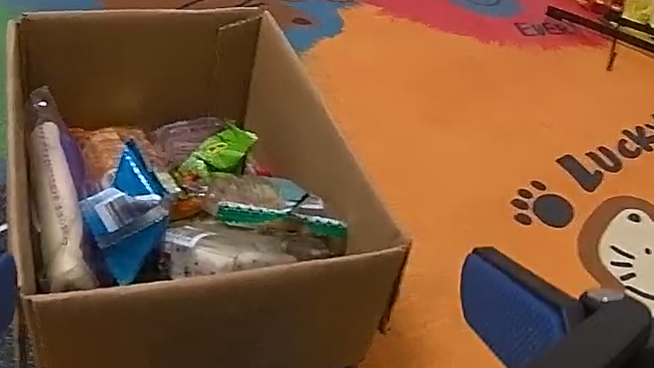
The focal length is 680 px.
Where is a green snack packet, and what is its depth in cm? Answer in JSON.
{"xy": [220, 155], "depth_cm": 37.7}
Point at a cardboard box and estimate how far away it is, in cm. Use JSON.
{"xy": [154, 341], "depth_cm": 25.2}
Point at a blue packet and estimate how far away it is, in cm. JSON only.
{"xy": [123, 216], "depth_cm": 30.9}
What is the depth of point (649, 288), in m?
0.384
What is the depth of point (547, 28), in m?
0.691
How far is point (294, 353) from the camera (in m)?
0.283
